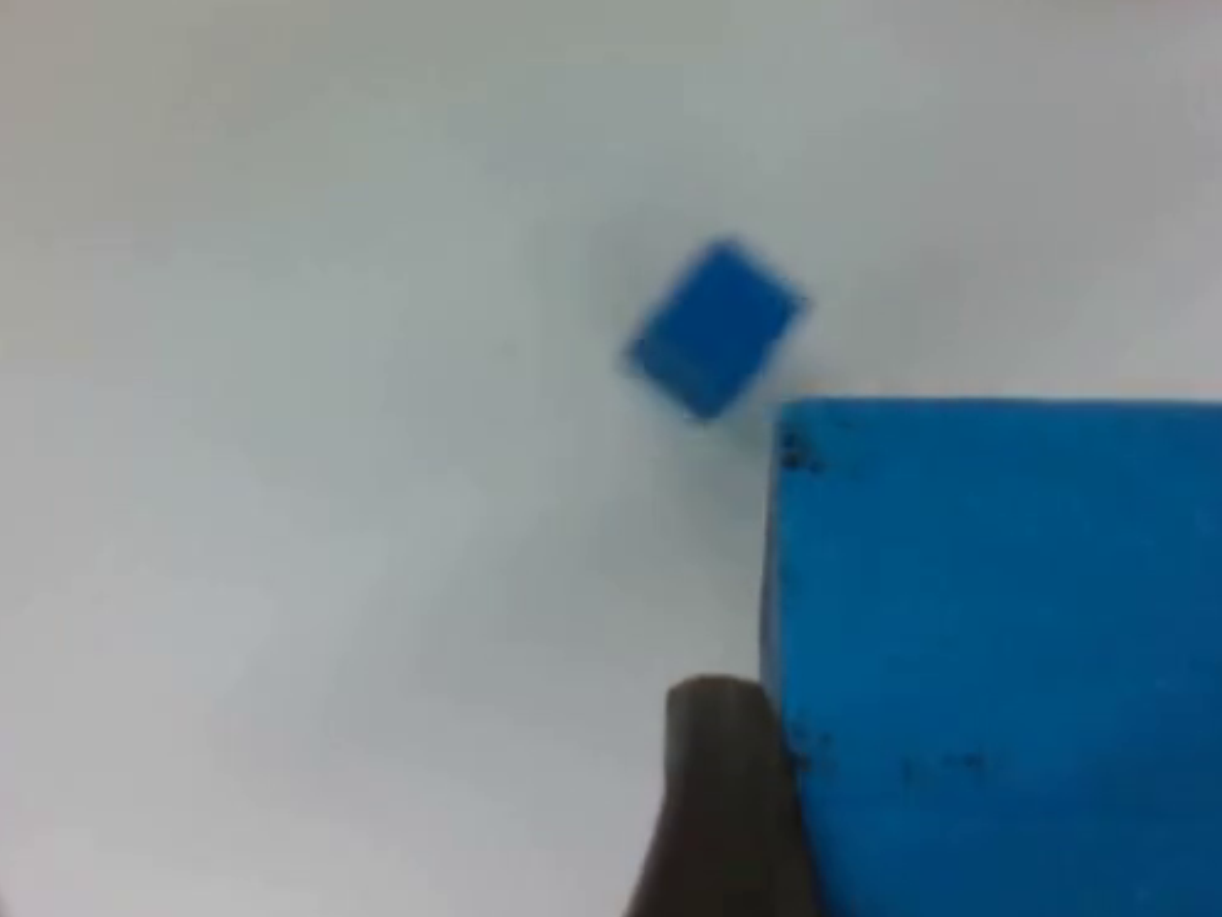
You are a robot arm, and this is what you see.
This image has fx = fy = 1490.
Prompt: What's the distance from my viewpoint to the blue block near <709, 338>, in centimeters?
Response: Looks like 34 centimeters.

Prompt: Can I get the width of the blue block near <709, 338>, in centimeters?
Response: 4 centimeters or so.

